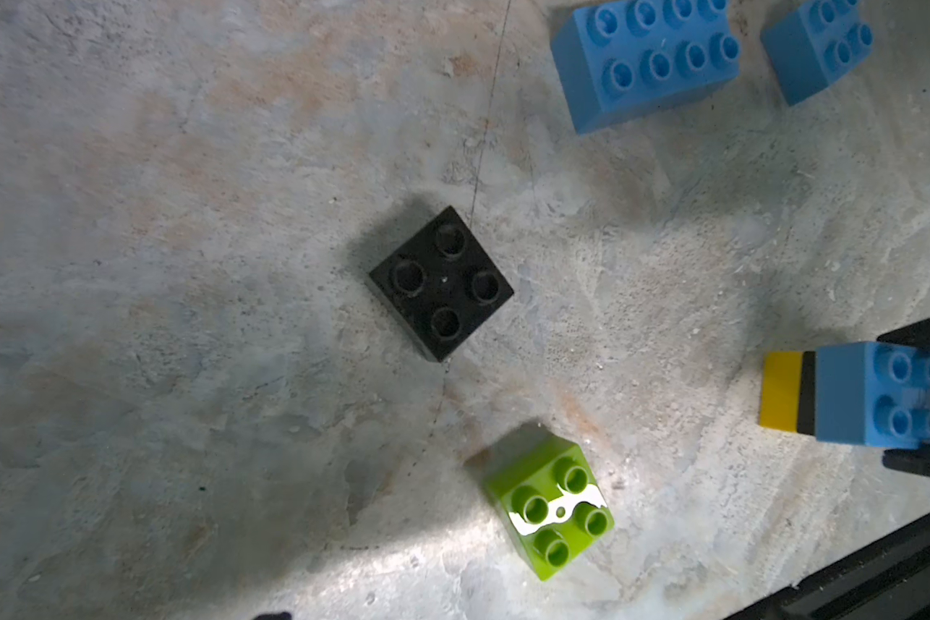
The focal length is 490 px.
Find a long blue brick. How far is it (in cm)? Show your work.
Position in the image: (647, 51)
Endpoints: (560, 77), (729, 28)
Span in the image = √((729 − 560)² + (77 − 28)²) = 176 px
Actual span ≈ 6.6 cm
Depth = focal length × actual span ÷ span in the image = 490 × 6.6 ÷ 176 = 18.4 cm
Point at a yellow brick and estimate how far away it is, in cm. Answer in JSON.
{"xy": [782, 367], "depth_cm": 20.2}
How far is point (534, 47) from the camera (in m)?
0.17
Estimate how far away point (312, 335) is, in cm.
15.0
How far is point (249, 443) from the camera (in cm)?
14.4
